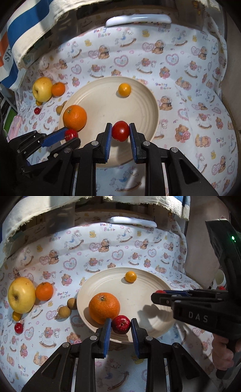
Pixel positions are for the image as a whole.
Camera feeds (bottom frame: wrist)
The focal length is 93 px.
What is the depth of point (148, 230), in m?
0.220
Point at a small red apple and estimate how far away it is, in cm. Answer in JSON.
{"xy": [121, 324], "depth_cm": 11.0}
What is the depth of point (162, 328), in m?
0.133
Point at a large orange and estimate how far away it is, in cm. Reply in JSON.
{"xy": [104, 307], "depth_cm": 12.7}
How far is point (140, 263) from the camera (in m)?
0.295
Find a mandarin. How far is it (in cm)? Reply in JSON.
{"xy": [44, 291], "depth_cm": 16.1}
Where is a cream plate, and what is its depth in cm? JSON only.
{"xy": [152, 289], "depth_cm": 21.5}
